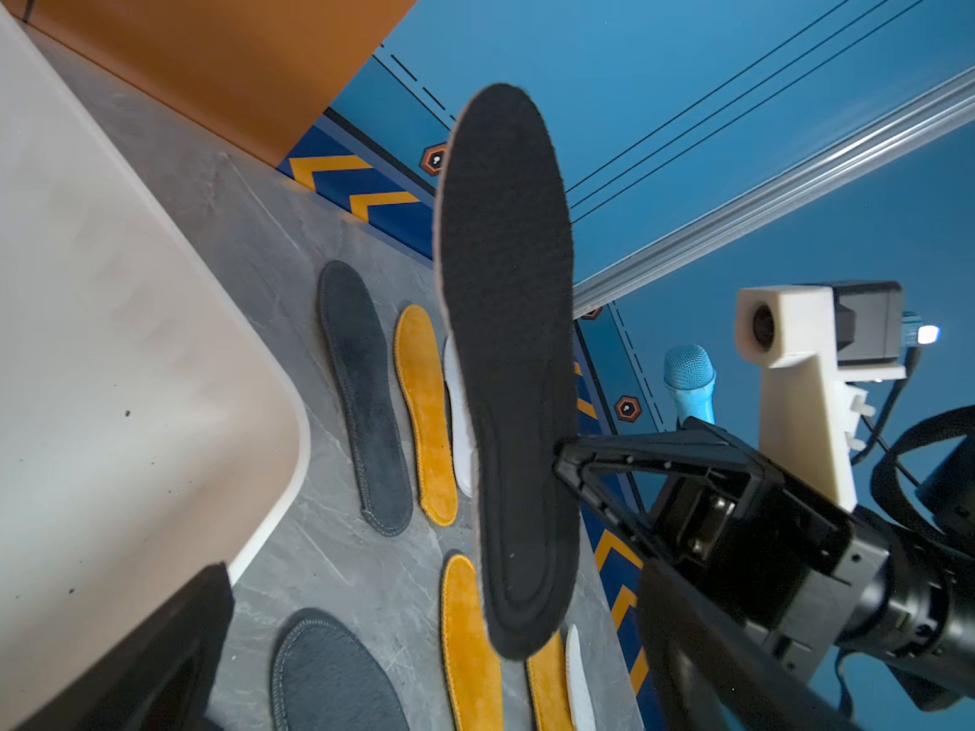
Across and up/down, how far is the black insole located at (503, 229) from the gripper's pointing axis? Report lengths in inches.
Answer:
Right 1 in; up 2 in.
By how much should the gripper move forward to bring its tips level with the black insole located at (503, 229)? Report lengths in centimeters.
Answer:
~11 cm.
